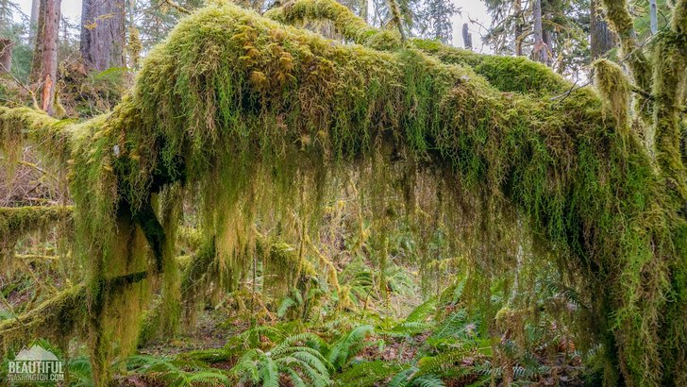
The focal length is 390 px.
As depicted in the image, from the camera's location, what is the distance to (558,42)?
9.89m

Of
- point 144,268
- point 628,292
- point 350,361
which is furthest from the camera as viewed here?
point 350,361

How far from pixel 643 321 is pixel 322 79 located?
214 cm

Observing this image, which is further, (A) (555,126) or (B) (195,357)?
(B) (195,357)

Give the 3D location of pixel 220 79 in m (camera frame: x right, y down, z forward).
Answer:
(-0.69, -0.63, 2.18)

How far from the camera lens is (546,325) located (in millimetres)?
3094

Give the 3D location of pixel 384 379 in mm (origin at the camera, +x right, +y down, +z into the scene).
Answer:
(376, 1708, 3596)

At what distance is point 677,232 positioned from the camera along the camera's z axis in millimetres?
2086

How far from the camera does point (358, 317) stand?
560 centimetres

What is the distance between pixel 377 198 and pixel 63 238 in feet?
10.1

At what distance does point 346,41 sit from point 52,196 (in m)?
4.55

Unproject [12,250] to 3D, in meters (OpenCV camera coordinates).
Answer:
(-3.56, 0.61, 4.22)

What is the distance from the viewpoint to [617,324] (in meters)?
2.04

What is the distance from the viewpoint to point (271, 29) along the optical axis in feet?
7.75

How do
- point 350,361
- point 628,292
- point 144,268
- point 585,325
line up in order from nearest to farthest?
point 628,292 < point 585,325 < point 144,268 < point 350,361

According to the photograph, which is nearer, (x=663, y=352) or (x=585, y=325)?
(x=663, y=352)

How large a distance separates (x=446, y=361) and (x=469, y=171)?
1.90 m

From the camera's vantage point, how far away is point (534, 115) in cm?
234

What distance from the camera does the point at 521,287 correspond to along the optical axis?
256cm

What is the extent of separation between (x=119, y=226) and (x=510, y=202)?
102 inches

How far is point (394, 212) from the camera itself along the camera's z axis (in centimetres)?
274

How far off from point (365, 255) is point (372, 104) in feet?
22.9

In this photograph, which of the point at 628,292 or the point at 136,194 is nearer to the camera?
the point at 628,292
